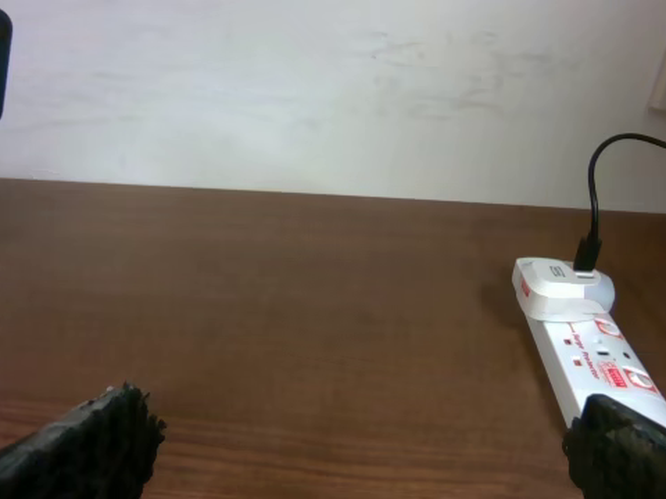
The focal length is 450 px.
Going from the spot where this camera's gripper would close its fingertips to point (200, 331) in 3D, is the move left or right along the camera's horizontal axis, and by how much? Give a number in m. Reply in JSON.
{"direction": "left", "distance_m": 0.114}

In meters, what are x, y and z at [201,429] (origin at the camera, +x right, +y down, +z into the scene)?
(-0.083, 0.115, 0.294)

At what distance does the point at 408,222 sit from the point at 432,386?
270mm

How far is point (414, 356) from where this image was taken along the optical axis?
0.349 metres

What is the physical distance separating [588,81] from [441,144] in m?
0.190

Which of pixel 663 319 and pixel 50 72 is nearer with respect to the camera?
pixel 663 319

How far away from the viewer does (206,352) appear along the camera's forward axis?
355mm

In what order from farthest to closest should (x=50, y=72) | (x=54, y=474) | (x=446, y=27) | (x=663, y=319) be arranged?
1. (x=50, y=72)
2. (x=446, y=27)
3. (x=663, y=319)
4. (x=54, y=474)

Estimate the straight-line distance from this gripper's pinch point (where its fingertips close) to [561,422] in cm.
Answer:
26.0

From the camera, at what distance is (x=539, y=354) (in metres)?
0.349

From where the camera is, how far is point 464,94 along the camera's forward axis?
1.793 ft

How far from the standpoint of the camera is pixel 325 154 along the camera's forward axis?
60.5cm

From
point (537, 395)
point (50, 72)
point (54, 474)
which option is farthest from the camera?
point (50, 72)

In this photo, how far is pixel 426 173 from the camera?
602 millimetres

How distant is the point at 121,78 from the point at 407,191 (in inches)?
15.56

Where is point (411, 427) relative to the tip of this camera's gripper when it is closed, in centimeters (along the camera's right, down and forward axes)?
(4.5, 8.2, 19.7)

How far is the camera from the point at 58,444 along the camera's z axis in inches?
2.84

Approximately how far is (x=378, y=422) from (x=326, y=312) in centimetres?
12.5

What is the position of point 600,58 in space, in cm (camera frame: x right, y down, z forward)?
(31.7, -22.7, 50.8)

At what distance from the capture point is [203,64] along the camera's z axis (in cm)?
56.6

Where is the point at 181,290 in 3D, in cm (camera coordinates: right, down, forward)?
(-14.0, 3.8, 42.8)

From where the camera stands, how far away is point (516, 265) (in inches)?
14.97

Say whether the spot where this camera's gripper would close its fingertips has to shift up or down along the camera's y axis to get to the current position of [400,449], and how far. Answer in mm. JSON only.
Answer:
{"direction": "down", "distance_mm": 90}

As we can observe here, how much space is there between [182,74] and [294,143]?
0.527 ft

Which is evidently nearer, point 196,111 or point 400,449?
point 400,449

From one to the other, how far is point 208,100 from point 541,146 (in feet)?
1.423

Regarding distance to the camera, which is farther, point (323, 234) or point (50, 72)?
point (50, 72)
